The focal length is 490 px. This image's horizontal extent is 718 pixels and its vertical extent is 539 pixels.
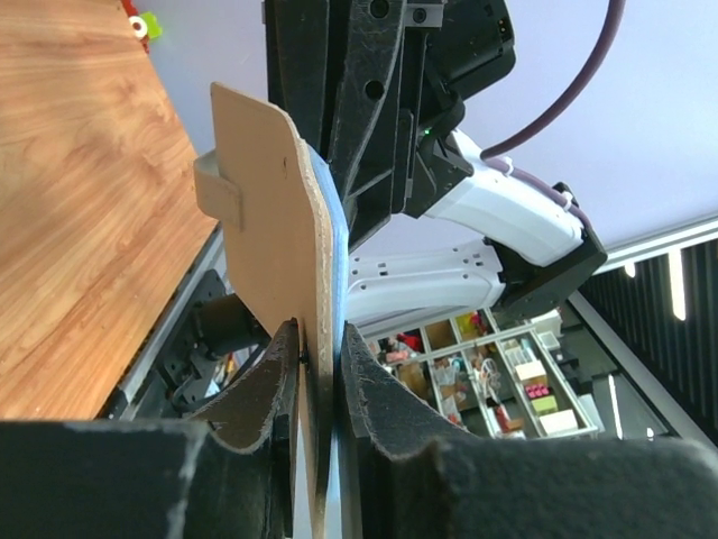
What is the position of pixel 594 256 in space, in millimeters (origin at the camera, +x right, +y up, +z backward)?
(219, 12, -468)

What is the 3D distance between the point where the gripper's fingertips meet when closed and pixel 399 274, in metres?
0.35

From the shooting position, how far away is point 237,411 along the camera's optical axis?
7.9 centimetres

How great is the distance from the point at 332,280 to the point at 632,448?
0.282 ft

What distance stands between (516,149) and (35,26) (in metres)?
0.63

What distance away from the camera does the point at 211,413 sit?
7.8 cm

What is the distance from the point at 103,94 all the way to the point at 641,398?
5187 millimetres

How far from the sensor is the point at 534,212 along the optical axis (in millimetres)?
432

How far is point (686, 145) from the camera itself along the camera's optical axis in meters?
0.76

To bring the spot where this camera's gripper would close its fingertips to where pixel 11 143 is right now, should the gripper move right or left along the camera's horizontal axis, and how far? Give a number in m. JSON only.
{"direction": "left", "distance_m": 0.247}

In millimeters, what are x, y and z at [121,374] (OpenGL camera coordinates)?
(-195, -86, -383)

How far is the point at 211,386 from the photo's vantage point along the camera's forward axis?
1.653ft

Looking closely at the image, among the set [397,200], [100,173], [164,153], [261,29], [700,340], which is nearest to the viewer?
[397,200]

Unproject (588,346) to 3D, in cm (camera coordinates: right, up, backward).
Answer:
(231.8, -78.3, -506.1)

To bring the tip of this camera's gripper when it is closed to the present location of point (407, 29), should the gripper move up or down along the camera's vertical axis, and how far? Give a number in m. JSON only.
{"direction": "up", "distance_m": 0.128}

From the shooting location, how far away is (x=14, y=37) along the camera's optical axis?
38.1 cm

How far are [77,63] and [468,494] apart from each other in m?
0.56

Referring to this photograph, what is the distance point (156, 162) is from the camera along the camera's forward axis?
560 millimetres

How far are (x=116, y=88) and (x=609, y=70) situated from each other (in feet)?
2.15

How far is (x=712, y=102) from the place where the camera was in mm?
733

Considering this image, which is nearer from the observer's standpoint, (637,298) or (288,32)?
(288,32)

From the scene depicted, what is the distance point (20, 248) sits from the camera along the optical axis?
1.045 feet

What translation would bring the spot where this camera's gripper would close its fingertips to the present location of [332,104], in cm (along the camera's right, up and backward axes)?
(0.0, 8.7, -5.1)

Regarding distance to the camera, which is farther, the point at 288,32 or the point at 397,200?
the point at 397,200

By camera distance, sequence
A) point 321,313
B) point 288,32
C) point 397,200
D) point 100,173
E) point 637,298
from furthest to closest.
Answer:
point 637,298
point 100,173
point 397,200
point 288,32
point 321,313

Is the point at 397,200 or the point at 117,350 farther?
the point at 117,350

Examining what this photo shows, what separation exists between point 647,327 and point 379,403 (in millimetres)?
5281
